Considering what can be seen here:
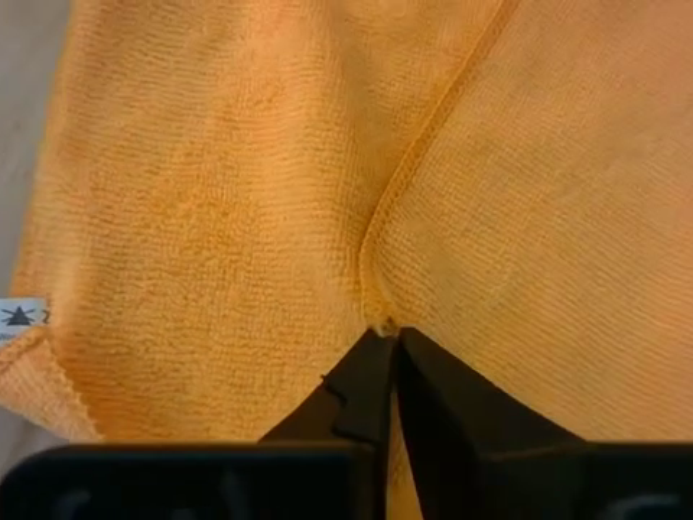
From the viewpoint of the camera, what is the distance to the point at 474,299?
0.442 ft

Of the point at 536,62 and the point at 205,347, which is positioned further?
the point at 536,62

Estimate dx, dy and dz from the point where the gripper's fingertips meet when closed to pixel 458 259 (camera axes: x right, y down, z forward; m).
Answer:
(0.022, -0.020, 0.027)

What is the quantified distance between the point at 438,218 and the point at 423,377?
0.069 metres

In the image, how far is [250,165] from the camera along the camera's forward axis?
0.133 m

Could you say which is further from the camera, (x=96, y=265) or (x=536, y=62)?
(x=536, y=62)

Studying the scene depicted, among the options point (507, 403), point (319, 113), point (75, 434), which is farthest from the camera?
point (319, 113)

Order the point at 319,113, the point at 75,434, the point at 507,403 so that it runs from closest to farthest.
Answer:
1. the point at 507,403
2. the point at 75,434
3. the point at 319,113

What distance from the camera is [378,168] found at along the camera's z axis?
136mm

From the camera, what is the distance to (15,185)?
125 millimetres

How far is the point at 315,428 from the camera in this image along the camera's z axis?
6.1cm

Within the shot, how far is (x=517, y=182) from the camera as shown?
0.143 meters

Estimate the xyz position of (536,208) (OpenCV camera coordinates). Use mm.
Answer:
(58, -16, 142)

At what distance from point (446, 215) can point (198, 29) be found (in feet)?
0.298

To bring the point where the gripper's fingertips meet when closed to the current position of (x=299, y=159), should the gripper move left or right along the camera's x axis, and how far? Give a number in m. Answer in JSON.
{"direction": "left", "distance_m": 0.024}

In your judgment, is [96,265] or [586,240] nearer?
[96,265]

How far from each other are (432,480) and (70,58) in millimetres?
138

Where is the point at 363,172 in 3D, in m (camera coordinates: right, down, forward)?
(0.005, -0.025, 0.133)

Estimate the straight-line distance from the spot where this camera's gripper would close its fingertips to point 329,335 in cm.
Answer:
2.2

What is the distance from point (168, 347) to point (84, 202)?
4.4cm

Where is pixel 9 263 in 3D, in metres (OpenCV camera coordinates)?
(-0.089, 0.001, 0.122)

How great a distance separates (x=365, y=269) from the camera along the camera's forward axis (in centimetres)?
12.9

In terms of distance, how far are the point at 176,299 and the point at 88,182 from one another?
0.039 m

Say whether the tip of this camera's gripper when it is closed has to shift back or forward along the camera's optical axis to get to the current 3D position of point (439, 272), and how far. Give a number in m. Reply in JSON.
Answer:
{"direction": "forward", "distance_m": 0.025}

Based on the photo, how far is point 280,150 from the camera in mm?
132

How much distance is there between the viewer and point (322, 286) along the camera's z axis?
0.415ft
